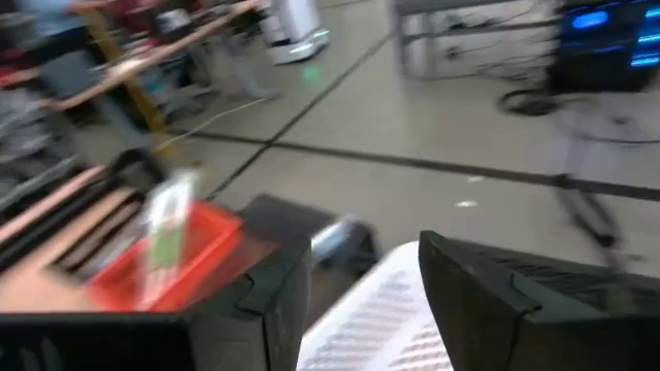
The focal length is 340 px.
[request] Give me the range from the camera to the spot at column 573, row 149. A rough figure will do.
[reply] 5ft
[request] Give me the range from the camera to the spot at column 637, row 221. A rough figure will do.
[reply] 4ft
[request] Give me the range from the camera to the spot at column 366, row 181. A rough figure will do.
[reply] 6ft
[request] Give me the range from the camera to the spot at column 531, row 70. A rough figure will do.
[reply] 7ft
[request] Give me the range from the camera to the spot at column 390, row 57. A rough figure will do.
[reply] 10ft
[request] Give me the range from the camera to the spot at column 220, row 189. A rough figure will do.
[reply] 7ft
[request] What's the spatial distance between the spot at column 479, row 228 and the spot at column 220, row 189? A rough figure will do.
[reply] 5ft
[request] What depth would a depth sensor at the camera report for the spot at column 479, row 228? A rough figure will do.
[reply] 4ft
